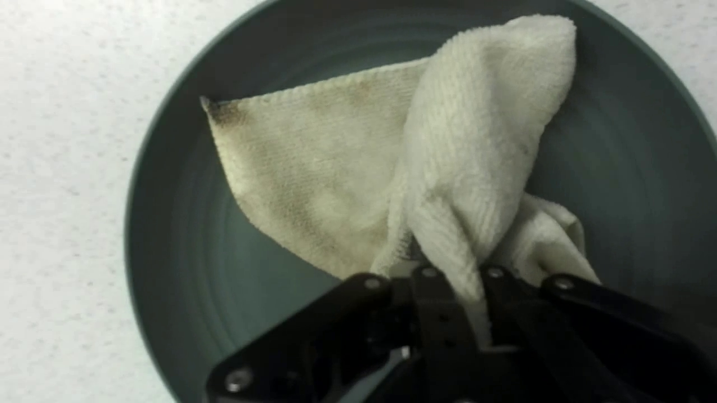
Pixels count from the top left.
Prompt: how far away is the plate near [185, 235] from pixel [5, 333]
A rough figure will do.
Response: Best guess: 14 centimeters.

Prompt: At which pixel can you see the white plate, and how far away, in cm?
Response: This photo doesn't show any white plate.

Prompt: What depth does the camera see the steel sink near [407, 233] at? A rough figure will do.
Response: No steel sink in view, so I can't say.

